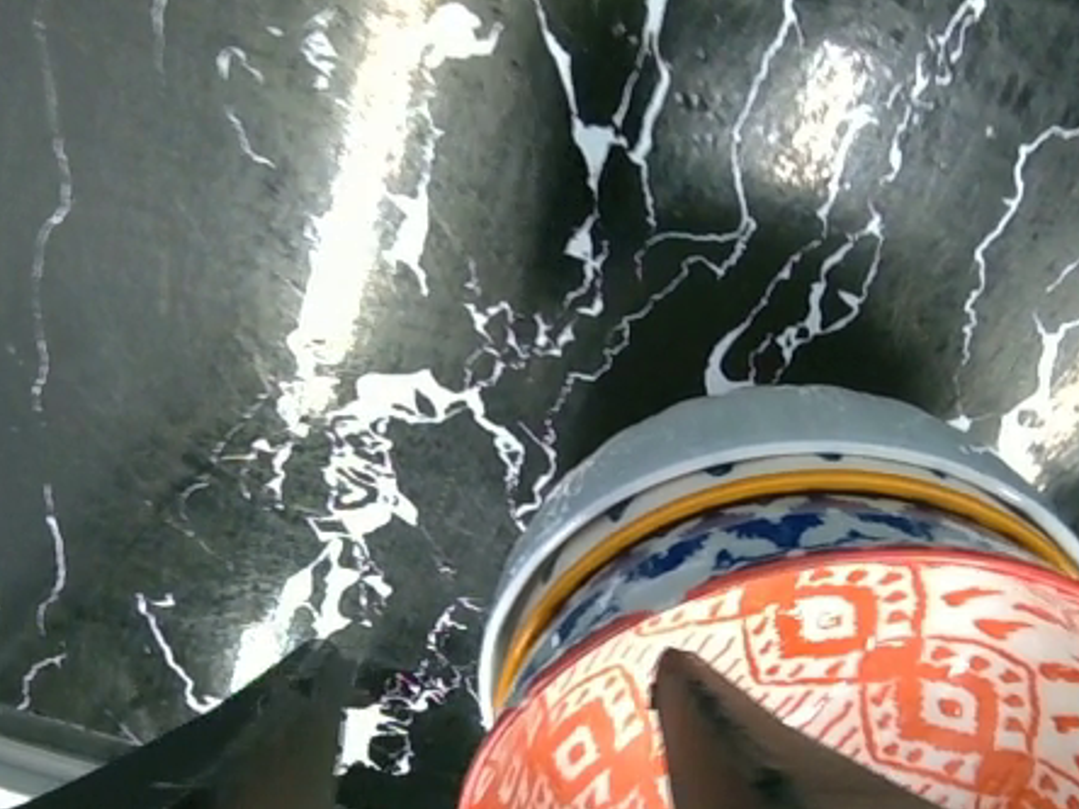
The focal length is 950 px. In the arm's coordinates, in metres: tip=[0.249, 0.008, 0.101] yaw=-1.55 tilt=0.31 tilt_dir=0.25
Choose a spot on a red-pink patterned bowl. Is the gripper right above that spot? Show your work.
Red-pink patterned bowl: at (1055, 756)
Going straight down, the gripper lands at: (517, 562)
Gap right in the image ~ 0.097 m
Gap up in the image ~ -0.023 m
Image right, in the arm's axes = (cos(yaw), sin(yaw)) = (cos(-1.55), sin(-1.55)) = (0.021, -1.000)
Image up, in the arm's axes = (-sin(yaw), cos(yaw)) = (1.000, 0.021)
Move = gap right * image right + gap up * image up = 0.097 * (0.021, -1.000) + (-0.023) * (1.000, 0.021) = (-0.021, -0.097) m
Goal = tip + move = (0.249, 0.008) + (-0.021, -0.097) = (0.228, -0.089) m
Length of the move = sqrt((-0.021)**2 + (-0.097)**2) = 0.099 m
Lined up (within 0.02 m)? 0.099 >= 0.02, so no
